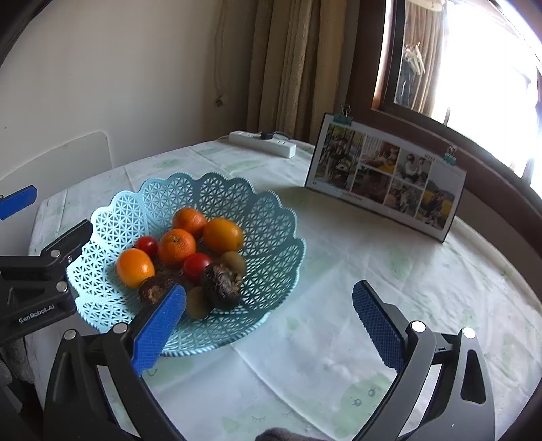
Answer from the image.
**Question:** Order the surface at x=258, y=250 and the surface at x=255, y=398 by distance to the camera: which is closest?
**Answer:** surface at x=255, y=398

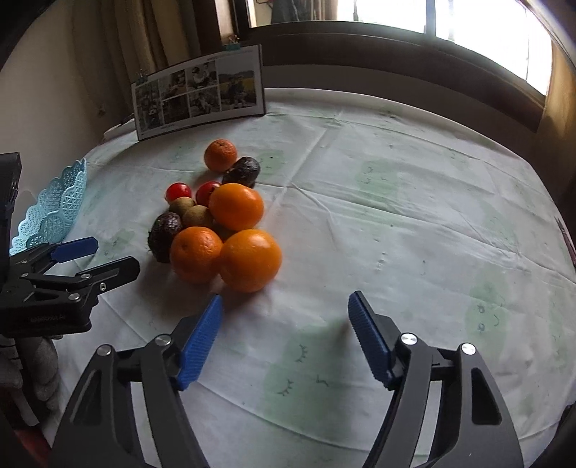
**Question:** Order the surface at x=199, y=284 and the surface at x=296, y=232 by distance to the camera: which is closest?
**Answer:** surface at x=199, y=284

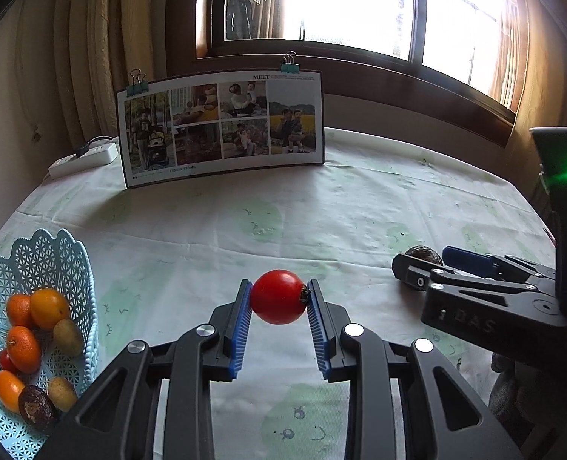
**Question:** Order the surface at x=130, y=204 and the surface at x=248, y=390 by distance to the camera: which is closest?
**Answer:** surface at x=248, y=390

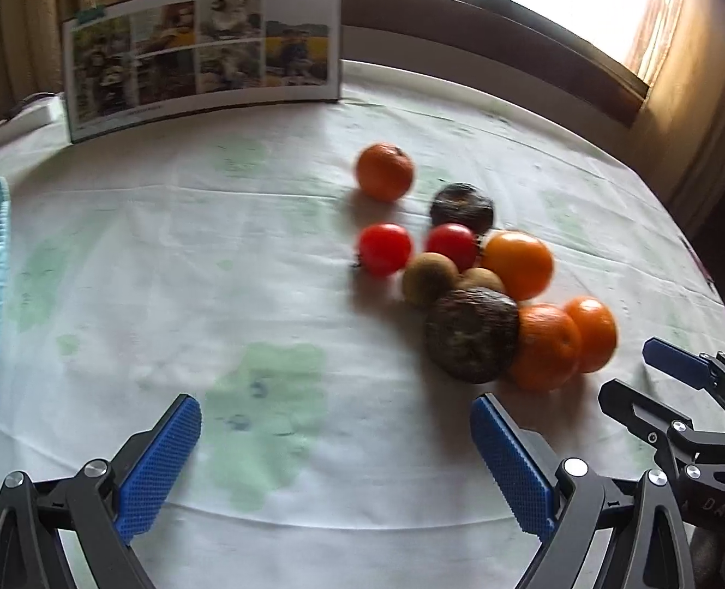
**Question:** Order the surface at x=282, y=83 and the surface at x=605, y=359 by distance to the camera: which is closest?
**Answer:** surface at x=605, y=359

